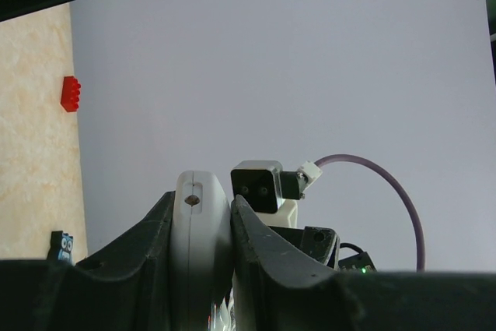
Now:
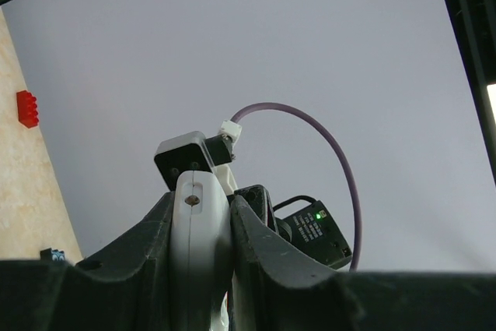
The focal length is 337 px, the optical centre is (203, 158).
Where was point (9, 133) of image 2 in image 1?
[50, 113]
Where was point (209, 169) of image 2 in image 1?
moved
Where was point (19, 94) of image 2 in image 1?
[66, 78]
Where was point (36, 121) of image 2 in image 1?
[75, 107]
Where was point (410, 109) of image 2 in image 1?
[439, 174]
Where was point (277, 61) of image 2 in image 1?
[316, 99]
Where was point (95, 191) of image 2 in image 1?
[113, 186]
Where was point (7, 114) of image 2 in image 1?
[51, 95]
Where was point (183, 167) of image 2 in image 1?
moved
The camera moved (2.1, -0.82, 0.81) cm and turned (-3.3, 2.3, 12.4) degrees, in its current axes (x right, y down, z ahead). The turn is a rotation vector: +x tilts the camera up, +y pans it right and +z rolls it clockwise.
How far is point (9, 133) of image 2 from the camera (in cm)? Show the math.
Match in image 1: (50, 113)
Lens distortion: small
With the camera's turn undone = (50, 113) rotated by (3.3, -2.3, -12.4) degrees = (24, 129)
Parallax in x = 24 − 9 = 15 px
Pixels from centre = 24 − 203 = -179 px
Depth = (focal length × move right − pixels from centre × move ahead) / parallax = (337 × 2.1 − (-179) × 0.81) / 15 = (707.7 − (-144.99)) / 15 = 852.69 / 15 = 56.8 cm
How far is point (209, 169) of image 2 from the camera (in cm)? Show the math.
Match in image 1: it moved, so can't triangulate
Depth by eye ≈ 27.1 cm
